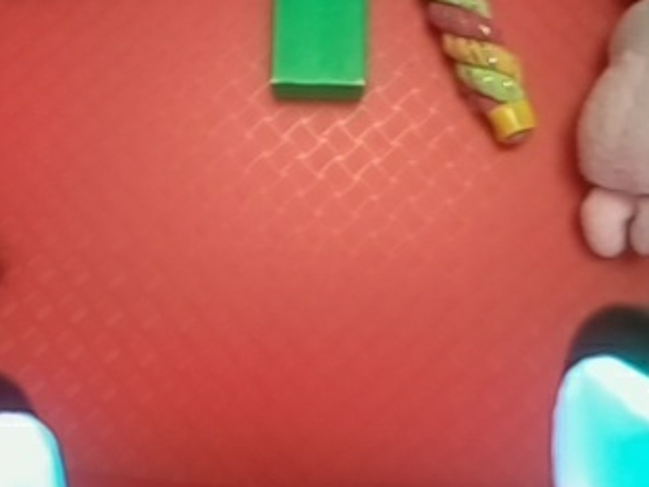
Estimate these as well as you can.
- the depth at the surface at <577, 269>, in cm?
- ~21.2cm
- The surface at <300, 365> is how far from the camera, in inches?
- ~8.3in
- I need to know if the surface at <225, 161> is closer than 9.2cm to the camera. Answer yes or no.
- no
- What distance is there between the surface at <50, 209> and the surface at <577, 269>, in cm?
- ~16.5cm
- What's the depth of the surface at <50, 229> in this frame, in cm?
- ~21.5cm
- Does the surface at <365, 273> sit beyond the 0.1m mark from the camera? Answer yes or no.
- yes
